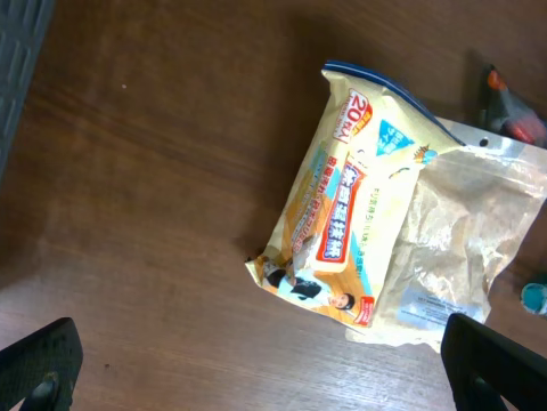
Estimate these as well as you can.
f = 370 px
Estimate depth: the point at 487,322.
Estimated at 408 millimeters.
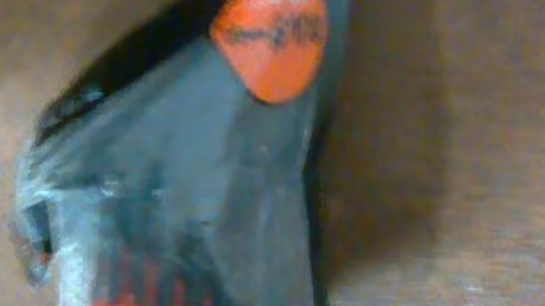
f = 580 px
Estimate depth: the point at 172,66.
Estimated at 76 millimeters.
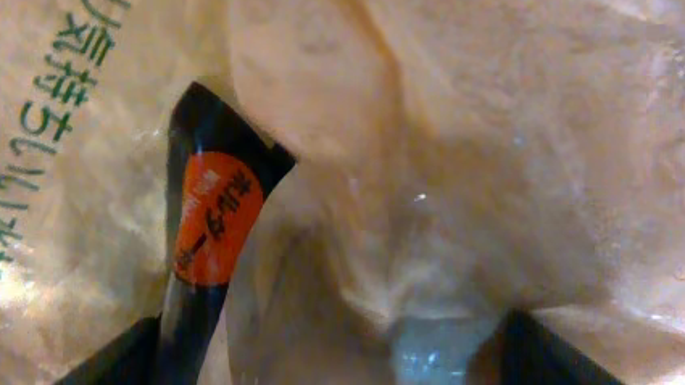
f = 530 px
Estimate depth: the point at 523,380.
Estimated at 78 millimeters.
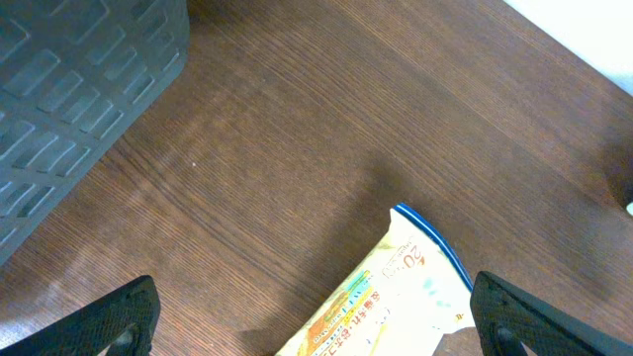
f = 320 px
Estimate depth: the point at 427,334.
Estimated at 279 millimeters.
